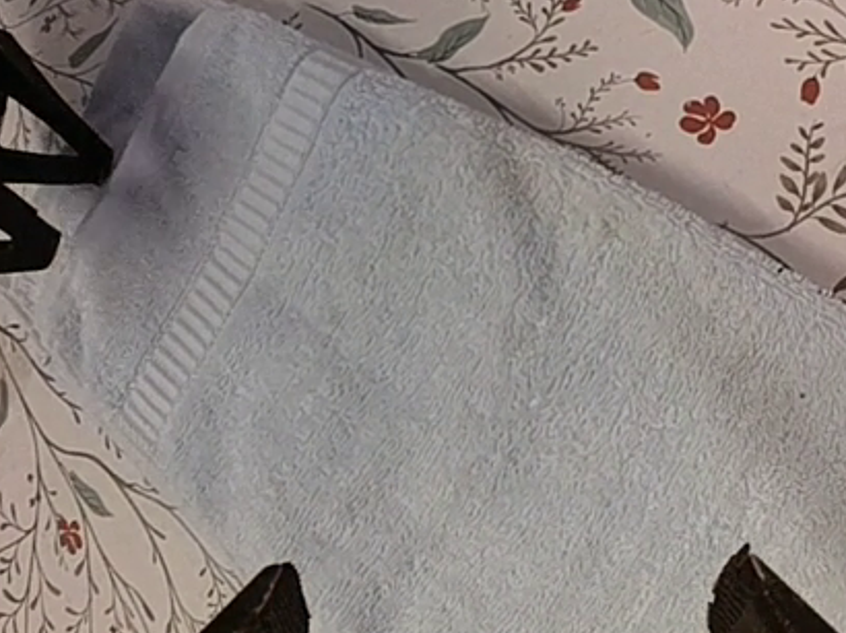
- TCP lateral offset to the towel near (436, 368): left by 2.0 cm
- the towel near (436, 368) distance along gripper axis: 10.6 cm
